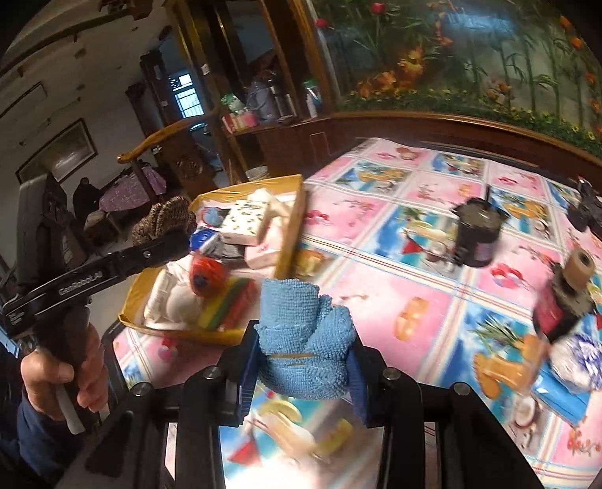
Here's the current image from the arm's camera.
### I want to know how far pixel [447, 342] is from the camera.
18.0 cm

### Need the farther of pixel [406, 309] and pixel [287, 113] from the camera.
pixel [287, 113]

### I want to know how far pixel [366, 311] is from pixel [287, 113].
174.6 cm

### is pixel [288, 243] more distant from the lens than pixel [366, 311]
yes

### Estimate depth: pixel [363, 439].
13.6 cm

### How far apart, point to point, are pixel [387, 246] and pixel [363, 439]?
23.1 cm

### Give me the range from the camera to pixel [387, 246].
30.2 cm

